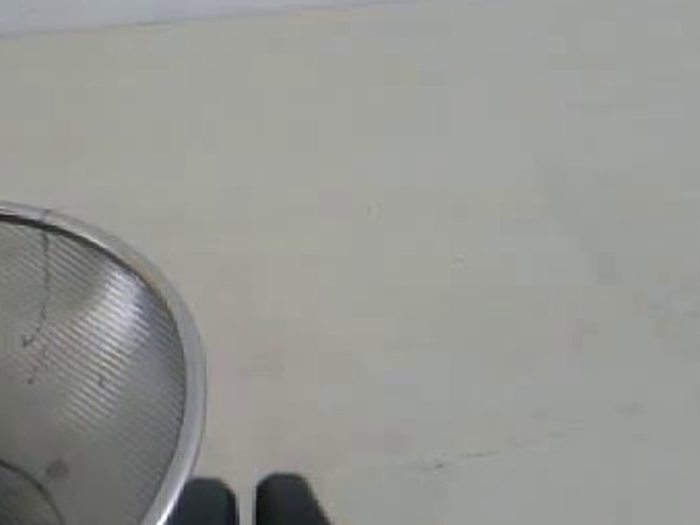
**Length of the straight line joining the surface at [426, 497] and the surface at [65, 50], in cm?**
45.9

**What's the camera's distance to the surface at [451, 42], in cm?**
67.1

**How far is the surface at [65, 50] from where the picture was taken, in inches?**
27.2

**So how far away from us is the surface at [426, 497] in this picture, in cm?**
36.0

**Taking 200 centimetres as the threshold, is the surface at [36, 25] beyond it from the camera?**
Nope.

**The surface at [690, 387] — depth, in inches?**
15.9

